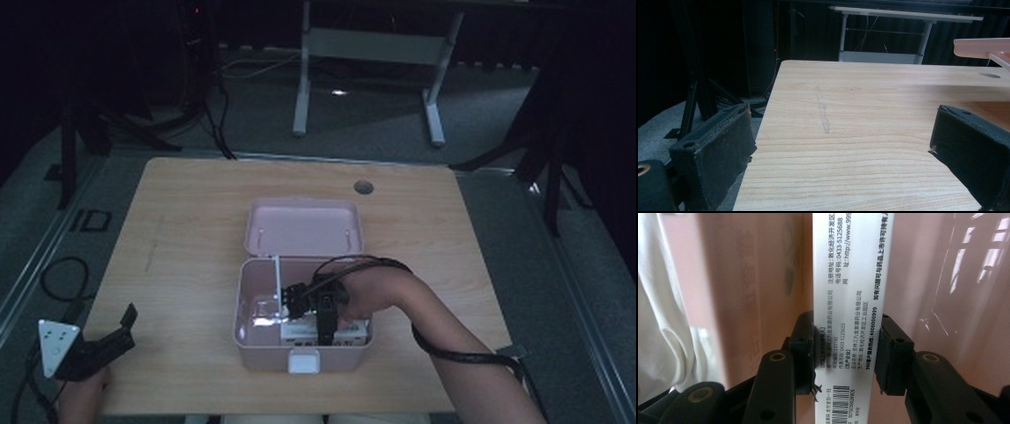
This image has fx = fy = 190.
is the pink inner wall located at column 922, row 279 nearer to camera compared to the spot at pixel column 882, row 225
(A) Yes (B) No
(B) No
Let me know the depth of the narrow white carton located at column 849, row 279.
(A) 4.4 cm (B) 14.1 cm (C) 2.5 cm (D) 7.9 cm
(D) 7.9 cm
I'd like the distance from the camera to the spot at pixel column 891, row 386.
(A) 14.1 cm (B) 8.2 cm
(B) 8.2 cm
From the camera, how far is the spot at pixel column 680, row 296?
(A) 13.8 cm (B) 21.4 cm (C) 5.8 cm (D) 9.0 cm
(B) 21.4 cm
